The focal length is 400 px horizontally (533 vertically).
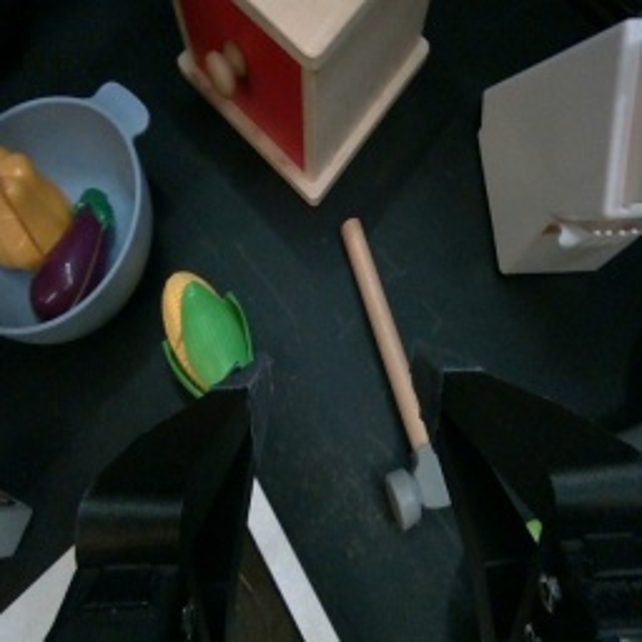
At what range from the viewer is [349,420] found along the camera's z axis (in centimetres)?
23.6

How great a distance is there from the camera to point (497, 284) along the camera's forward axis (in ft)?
0.851

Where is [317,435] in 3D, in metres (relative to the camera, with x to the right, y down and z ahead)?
(-0.004, 0.051, 0.233)

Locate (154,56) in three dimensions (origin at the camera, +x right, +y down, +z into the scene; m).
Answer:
(-0.130, -0.152, 0.301)

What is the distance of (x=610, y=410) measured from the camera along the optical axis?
0.240m

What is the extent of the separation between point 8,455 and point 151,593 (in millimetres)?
224

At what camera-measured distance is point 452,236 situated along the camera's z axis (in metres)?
0.267

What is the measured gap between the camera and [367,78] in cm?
24.9

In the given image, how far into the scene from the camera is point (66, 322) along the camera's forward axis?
20.0cm

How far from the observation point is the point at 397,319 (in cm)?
25.2

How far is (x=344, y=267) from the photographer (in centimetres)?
26.0

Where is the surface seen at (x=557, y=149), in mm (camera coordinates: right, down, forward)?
(118, -64, 196)

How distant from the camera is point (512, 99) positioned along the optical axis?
0.235 meters

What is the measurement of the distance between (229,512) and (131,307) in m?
0.177

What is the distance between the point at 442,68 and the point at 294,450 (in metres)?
0.240

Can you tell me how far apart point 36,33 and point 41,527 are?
27.9cm

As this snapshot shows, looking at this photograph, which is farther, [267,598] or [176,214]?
[176,214]

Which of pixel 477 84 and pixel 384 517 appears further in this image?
pixel 477 84

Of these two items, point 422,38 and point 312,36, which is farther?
point 422,38

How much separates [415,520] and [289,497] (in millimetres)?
70

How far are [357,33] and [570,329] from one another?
190mm
